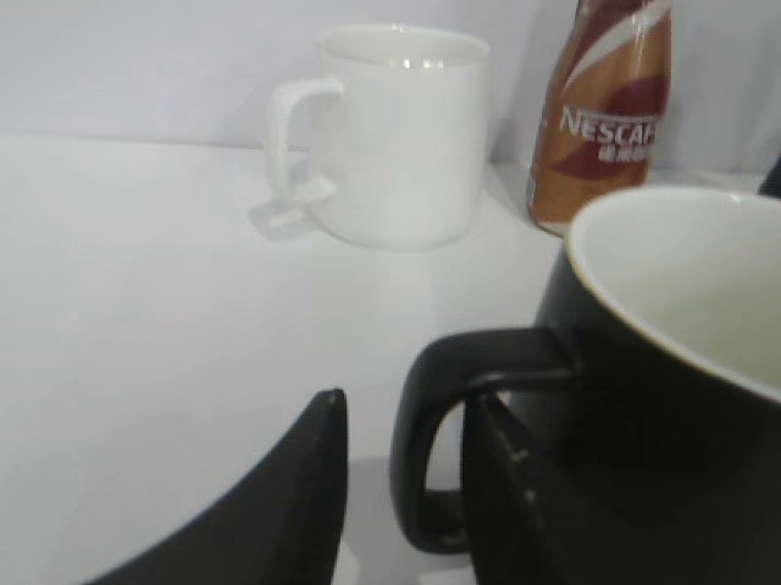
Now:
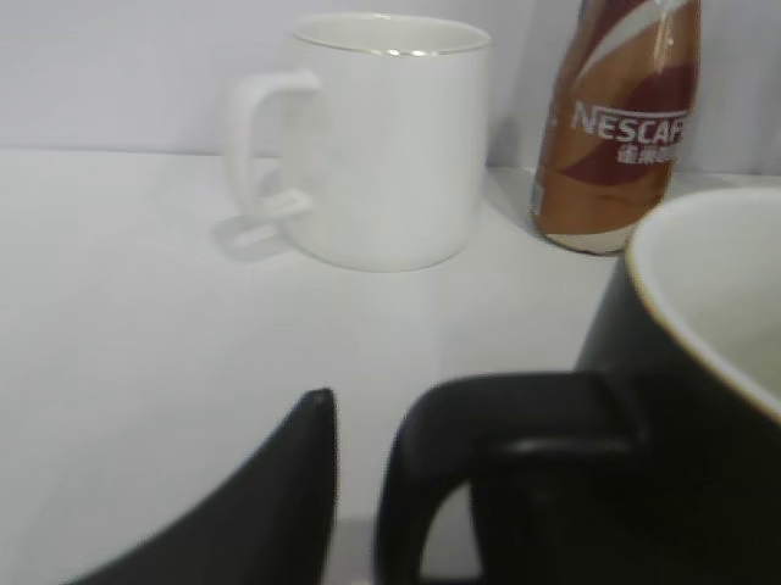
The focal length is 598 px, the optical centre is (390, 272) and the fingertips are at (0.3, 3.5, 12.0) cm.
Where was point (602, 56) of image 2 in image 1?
[585, 67]
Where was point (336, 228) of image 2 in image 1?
[356, 213]
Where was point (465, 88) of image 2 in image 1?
[466, 95]
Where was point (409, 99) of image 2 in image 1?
[418, 105]
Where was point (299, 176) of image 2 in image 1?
[326, 167]
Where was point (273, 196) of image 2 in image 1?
[303, 184]
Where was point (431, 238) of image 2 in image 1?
[437, 223]
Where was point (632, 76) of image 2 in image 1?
[611, 85]
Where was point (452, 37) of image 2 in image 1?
[456, 49]
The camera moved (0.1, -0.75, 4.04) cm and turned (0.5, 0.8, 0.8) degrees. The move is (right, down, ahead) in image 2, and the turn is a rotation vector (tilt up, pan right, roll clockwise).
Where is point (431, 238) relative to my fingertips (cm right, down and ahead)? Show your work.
In image 1: (437, 223)
Lens distortion: small, but there's too little parallax to triangulate reliably
Depth by eye ≈ 24.4 cm
Right of the camera = (x - centre x) · depth / focal length = (431 - 390) · 24.4 / 598 = 1.7 cm
Down from the camera = (y - centre y) · depth / focal length = (238 - 272) · 24.4 / 598 = -1.4 cm
From the fingertips = (right, down, depth) - fingertips = (1.7, -1.4, 24.4) - (0.3, 3.5, 12.0) = (1.4, -4.9, 12.4) cm
Would the fingertips close on that exact spot? no
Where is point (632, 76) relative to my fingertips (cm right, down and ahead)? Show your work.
In image 1: (611, 85)
Lens distortion: small
Corrected for the turn = (611, 85) rotated by (-0.5, -0.8, -0.8) degrees = (598, 89)
Parallax in x = 598 - 632 = -34 px
Pixels from centre = 598 - 390 = 208 px
Depth = (focal length · move right - pixels from centre · move ahead) / parallax = (598 · 0.1 - 208 · 4.04) / (-34) = (59.8 - 840.32) / (-34) = -780.52 / (-34) = 23.0 cm
Right of the camera = (x - centre x) · depth / focal length = (632 - 390) · 23.0 / 598 = 9.3 cm
Down from the camera = (y - centre y) · depth / focal length = (76 - 272) · 23.0 / 598 = -7.5 cm
From the fingertips = (right, down, depth) - fingertips = (9.3, -7.5, 23.0) - (0.3, 3.5, 12.0) = (9.0, -11.0, 11.0) cm
Would the fingertips close on that exact spot? no
